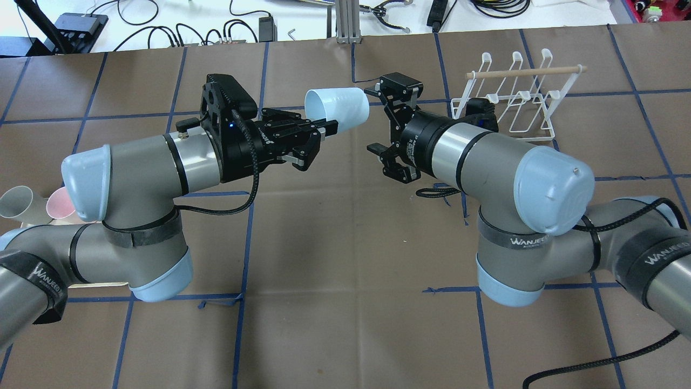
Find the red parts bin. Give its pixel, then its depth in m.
(671, 10), 1.143 m
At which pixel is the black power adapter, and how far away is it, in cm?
(267, 29), 120.2 cm
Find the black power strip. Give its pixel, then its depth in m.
(437, 11), 1.198 m
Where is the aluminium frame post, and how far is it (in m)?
(347, 24), 1.006 m
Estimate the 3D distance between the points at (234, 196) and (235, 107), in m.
0.521
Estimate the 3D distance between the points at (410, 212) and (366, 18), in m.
0.714
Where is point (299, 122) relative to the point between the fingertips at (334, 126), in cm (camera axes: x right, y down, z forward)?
-4.9, 0.0, -2.8
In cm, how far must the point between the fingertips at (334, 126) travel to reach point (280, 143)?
10.4
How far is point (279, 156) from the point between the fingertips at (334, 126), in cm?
11.5
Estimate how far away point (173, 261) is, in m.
0.456
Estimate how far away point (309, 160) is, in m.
0.503
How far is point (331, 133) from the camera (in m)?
0.553
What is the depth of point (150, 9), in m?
1.295
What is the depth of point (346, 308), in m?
0.774
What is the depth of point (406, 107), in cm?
49.3
